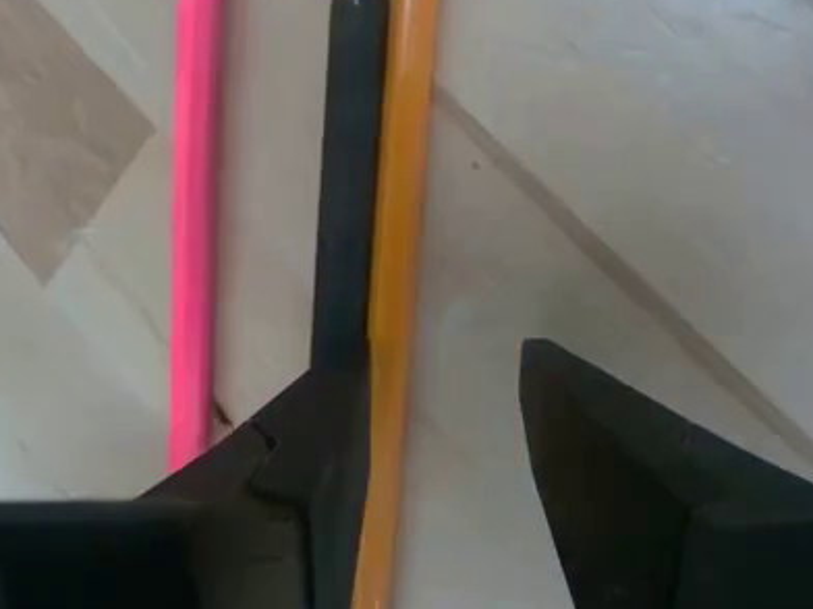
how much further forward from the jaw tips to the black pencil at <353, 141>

2.0 centimetres

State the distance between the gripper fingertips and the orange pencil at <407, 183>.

3.1 centimetres

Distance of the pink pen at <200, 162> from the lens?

12.9 centimetres

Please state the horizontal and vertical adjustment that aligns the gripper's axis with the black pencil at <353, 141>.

1.6 centimetres to the left; 3.2 centimetres up

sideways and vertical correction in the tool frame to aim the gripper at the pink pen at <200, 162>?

4.6 centimetres to the left; 2.6 centimetres up

